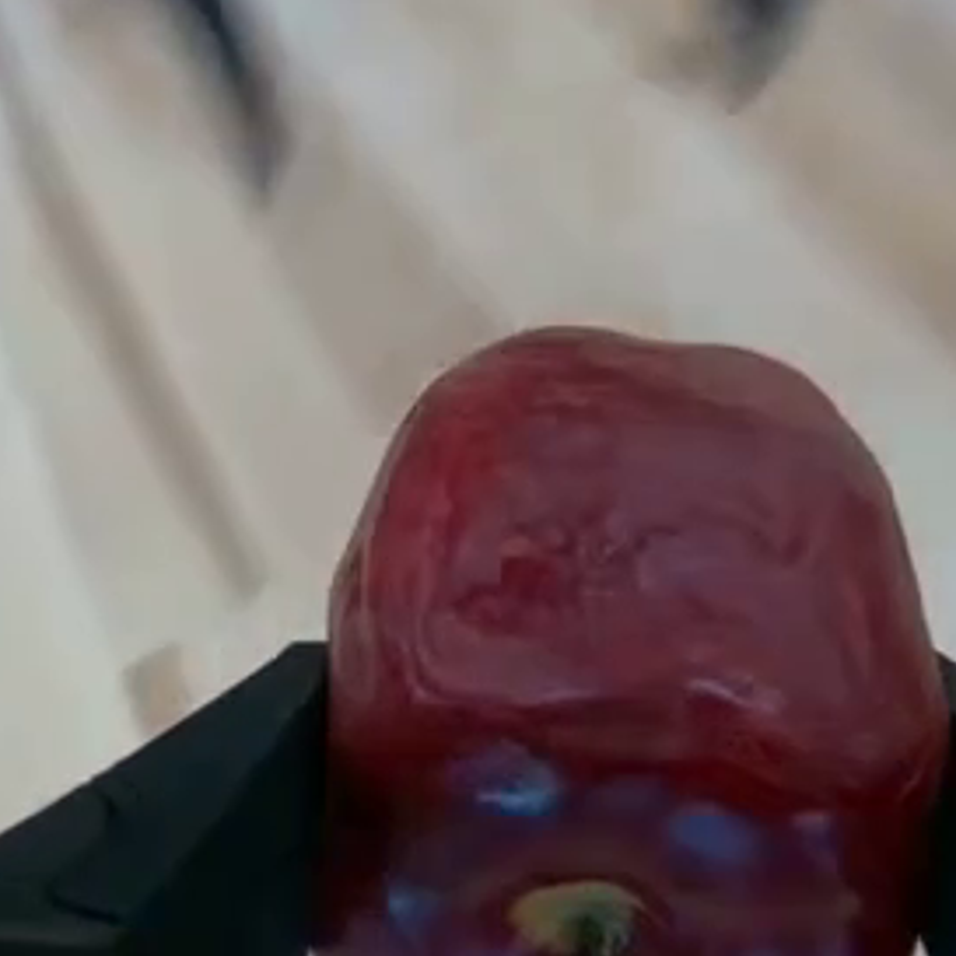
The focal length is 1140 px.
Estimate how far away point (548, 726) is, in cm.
8.0
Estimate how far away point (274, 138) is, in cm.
37.3
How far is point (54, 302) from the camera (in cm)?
35.7
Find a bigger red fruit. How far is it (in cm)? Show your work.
Location: (635, 702)
Edges: (330, 718), (943, 737)
Size in the image = √((943 − 330)² + (737 − 718)²) = 613 px
True size ≈ 4.7 cm
Distance from the camera = focal length × true size / size in the image = 1140 × 4.7 / 613 = 8.7 cm
